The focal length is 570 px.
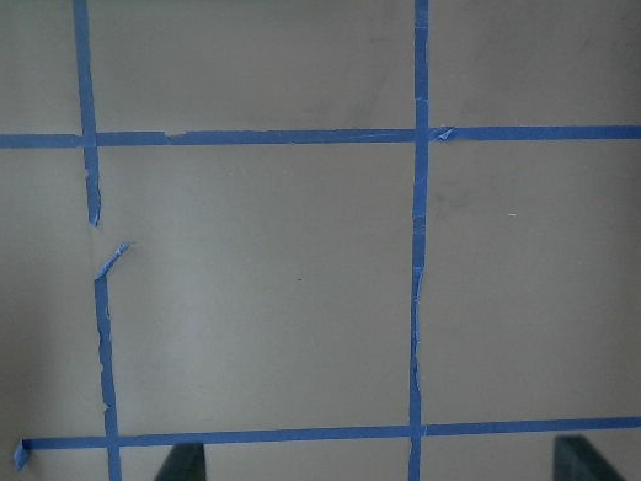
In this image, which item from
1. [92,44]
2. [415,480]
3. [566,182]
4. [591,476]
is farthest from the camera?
[415,480]

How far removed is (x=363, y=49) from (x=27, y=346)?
13.44 inches

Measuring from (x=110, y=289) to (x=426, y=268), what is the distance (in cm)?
24.5

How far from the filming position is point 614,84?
1.402 ft

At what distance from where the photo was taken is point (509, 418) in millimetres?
471

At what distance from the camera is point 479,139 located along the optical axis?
1.415 ft

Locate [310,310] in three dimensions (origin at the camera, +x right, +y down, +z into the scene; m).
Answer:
(-0.008, 0.055, 0.449)

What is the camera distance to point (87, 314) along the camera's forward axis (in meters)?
0.444

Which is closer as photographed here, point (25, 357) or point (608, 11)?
point (608, 11)

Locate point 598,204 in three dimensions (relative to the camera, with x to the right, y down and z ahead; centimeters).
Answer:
(21.8, -2.8, 44.3)

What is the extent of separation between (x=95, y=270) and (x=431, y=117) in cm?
27.9

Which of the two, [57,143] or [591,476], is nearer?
[591,476]

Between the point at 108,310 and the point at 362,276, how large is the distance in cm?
19.8

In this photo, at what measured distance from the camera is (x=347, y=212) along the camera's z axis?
0.437 m

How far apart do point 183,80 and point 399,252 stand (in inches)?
8.07

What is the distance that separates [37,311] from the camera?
0.442 meters

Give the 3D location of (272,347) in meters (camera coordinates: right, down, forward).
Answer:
(-0.038, 0.085, 0.454)

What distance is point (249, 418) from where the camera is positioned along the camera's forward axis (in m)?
0.463

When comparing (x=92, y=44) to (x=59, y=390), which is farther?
(x=59, y=390)

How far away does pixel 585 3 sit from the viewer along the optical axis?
0.417 meters

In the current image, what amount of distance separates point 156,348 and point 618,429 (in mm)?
389

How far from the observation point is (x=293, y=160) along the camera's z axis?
0.429m

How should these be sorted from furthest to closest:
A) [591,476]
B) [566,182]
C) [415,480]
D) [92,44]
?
1. [415,480]
2. [566,182]
3. [92,44]
4. [591,476]
